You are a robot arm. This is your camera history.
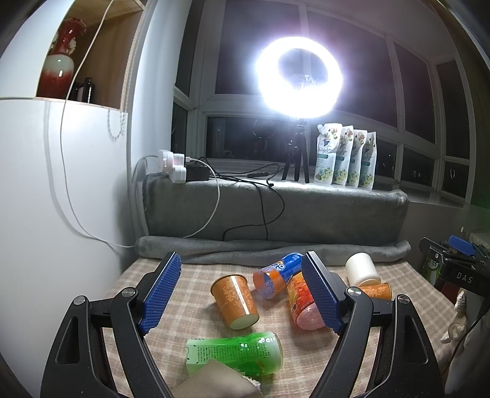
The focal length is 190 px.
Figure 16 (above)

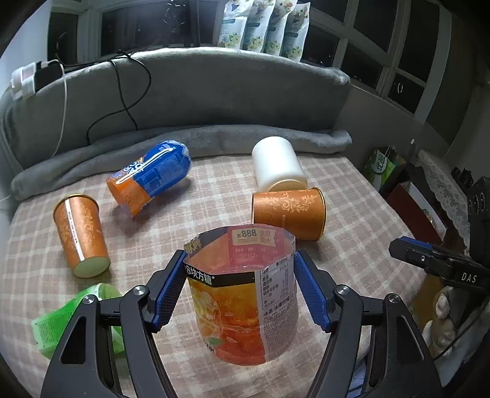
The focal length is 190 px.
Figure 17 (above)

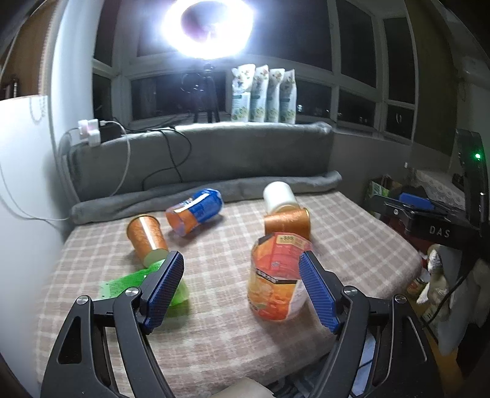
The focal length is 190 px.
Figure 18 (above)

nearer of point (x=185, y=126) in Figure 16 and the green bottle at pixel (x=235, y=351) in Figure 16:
the green bottle at pixel (x=235, y=351) in Figure 16
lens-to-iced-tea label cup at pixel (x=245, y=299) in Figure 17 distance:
8.6cm
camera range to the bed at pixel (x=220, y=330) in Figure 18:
20.5cm
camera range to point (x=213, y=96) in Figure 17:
30.3cm
